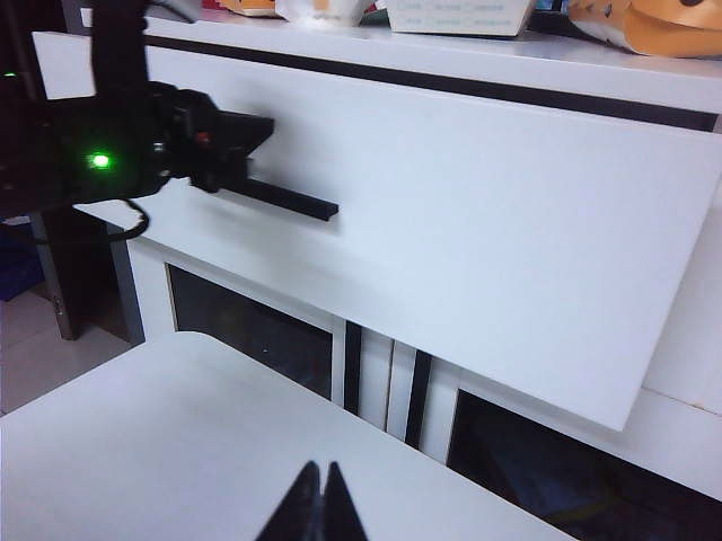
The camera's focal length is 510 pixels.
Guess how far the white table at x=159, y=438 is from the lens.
Measured from the camera, the white table at x=159, y=438 is 45.5 cm away.

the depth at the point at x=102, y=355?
The distance from the camera to the point at x=102, y=355 is 168.9 cm.

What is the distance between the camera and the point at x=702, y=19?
The depth of the point at x=702, y=19 is 35.5 cm.

